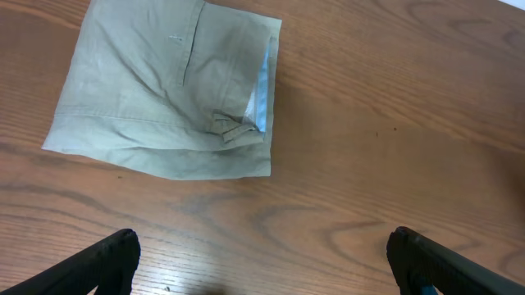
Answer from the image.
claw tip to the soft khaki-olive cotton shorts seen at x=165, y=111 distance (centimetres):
29.9
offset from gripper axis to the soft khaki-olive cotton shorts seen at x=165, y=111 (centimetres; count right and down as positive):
(-13.1, 4.0)
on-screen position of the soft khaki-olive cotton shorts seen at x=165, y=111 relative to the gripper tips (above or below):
above
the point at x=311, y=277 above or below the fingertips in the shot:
below
